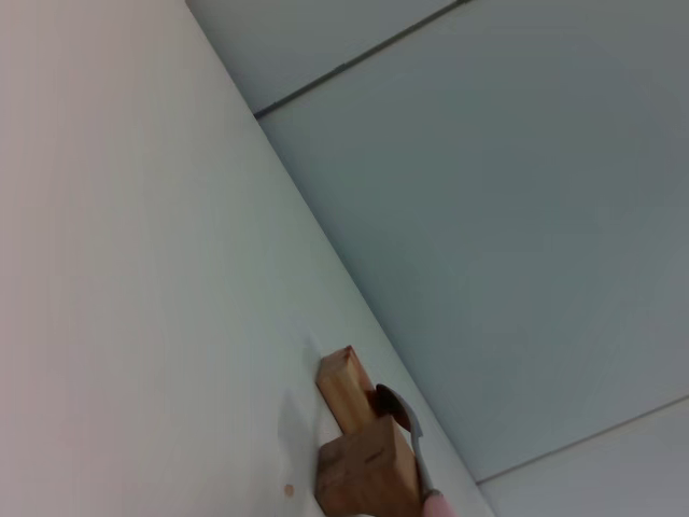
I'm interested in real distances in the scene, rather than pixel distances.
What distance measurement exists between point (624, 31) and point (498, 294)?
0.208 meters

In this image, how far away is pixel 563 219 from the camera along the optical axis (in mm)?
500

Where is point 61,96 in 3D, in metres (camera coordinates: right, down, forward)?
(-0.073, -0.044, 0.177)

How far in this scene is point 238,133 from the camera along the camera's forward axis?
0.370 metres

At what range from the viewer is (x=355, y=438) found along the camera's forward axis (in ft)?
0.731

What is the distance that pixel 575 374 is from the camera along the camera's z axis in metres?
0.566

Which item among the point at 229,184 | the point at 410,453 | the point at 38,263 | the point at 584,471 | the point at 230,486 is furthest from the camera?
the point at 584,471

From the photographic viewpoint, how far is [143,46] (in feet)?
0.891

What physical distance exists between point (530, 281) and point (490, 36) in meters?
0.193

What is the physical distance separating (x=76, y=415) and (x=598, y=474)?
1.995ft

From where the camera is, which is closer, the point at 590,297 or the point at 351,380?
the point at 351,380

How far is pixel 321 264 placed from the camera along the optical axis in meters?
0.419

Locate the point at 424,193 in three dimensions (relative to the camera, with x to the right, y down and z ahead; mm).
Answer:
(65, -50, 485)

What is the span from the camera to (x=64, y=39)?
19.7 cm

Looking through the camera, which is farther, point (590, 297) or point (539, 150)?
point (590, 297)

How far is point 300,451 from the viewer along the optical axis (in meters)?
0.213

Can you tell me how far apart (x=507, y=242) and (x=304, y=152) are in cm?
17.2

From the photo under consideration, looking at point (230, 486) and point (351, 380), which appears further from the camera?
point (351, 380)

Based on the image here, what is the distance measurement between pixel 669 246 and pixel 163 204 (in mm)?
437

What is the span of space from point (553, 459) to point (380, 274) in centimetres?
25.8

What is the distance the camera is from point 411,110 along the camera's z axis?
457 millimetres

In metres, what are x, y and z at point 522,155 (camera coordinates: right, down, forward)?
(0.134, -0.076, 0.475)

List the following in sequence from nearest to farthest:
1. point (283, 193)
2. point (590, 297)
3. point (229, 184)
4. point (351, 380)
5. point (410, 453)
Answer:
1. point (410, 453)
2. point (351, 380)
3. point (229, 184)
4. point (283, 193)
5. point (590, 297)
